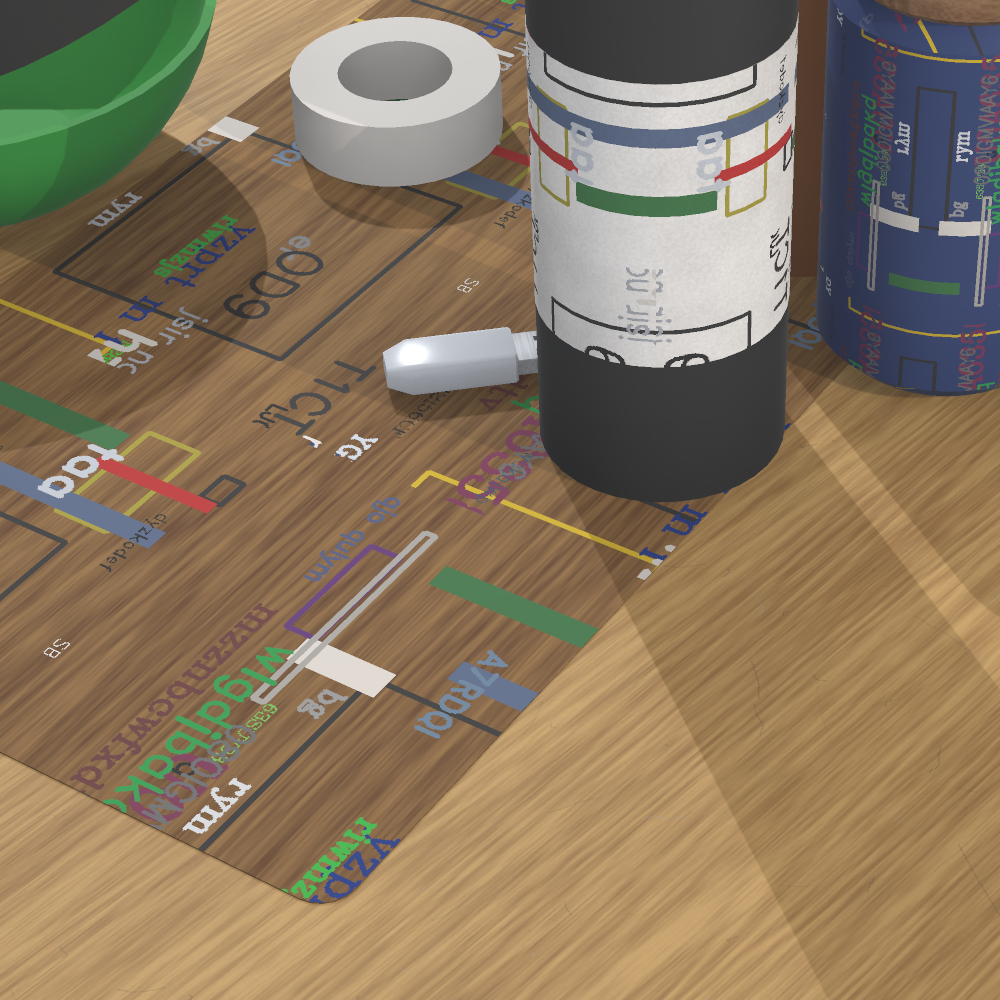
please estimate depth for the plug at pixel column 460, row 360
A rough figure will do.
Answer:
0.73 meters.
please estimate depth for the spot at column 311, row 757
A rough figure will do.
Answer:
0.63 meters.
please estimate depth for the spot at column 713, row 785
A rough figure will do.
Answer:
0.62 meters.
